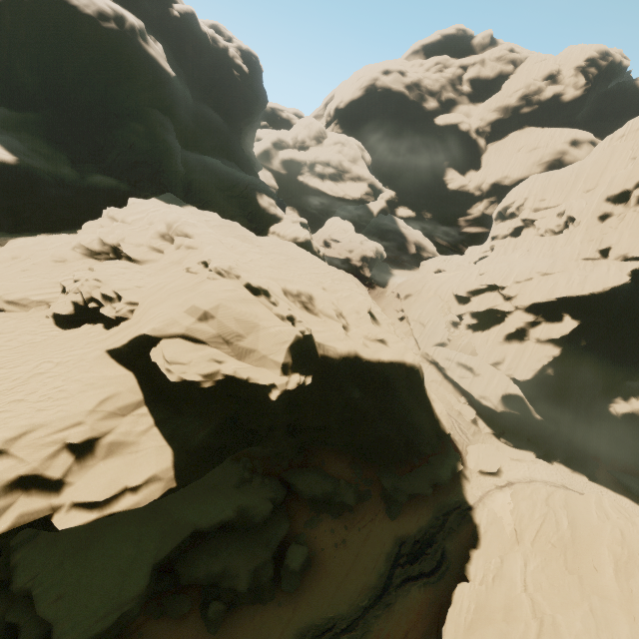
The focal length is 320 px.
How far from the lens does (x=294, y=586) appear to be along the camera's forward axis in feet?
70.0

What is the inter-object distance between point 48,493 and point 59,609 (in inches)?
442

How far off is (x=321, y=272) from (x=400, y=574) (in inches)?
1002

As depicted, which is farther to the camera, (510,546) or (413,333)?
(413,333)

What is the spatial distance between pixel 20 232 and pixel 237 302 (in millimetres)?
22496

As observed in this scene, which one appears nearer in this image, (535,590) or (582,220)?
(535,590)

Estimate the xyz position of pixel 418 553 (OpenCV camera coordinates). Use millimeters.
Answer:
(7531, 17748, 24219)

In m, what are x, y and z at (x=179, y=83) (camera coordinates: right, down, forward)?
(-18.55, -31.23, 42.25)

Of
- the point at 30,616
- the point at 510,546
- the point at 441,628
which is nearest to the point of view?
the point at 30,616

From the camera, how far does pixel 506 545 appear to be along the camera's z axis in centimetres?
2438

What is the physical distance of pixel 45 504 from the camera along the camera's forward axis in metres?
9.62

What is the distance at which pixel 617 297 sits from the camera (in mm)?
33375

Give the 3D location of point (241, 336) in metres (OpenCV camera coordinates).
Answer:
(-4.03, 0.90, 16.44)

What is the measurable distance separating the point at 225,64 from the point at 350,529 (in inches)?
2658

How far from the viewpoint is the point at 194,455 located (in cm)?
1382

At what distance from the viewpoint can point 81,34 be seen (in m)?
32.3

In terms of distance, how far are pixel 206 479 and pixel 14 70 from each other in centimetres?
4223

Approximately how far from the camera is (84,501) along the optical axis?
10.1 meters

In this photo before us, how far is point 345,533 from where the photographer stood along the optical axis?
24094 millimetres

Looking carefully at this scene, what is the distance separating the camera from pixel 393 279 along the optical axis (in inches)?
2640

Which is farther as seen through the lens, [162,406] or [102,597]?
[102,597]

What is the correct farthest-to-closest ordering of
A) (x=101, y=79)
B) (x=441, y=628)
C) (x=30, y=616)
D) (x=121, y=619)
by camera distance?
(x=101, y=79) > (x=441, y=628) > (x=30, y=616) > (x=121, y=619)

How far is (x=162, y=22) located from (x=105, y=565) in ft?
204
